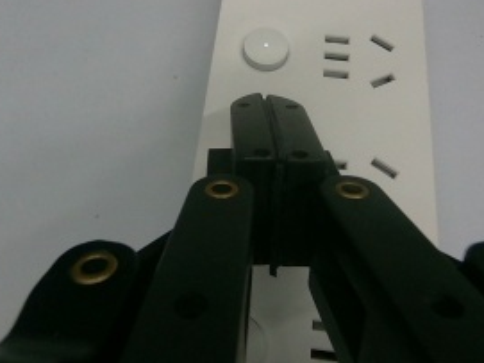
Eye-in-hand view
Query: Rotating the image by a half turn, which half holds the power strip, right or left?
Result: left
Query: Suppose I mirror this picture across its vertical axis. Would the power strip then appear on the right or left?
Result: left
